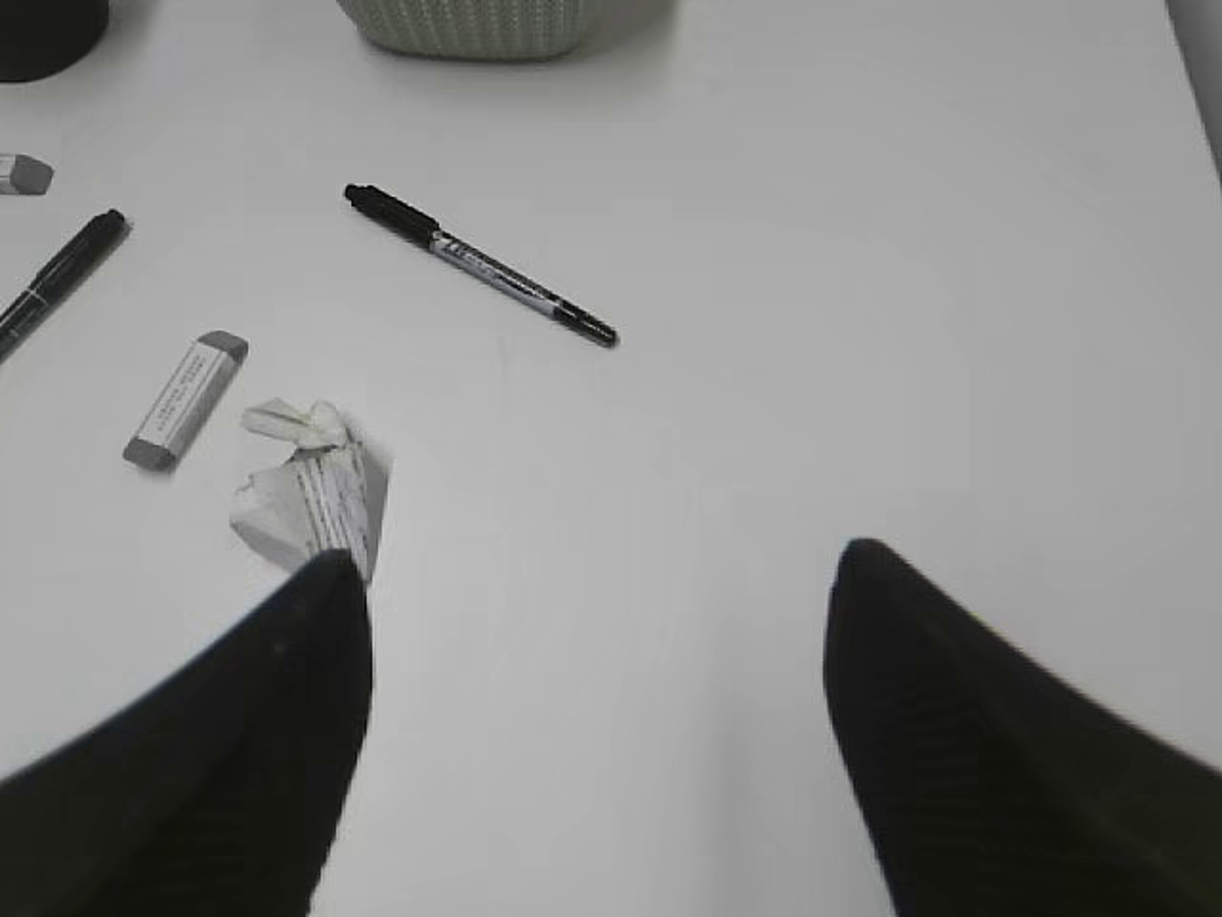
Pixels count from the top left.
the eraser seen at [214, 358] real-world length: 6.3 cm.
the pen seen at [384, 209] z distance from camera: 41.0 cm.
depth reading for the eraser seen at [214, 358]: 37.4 cm.
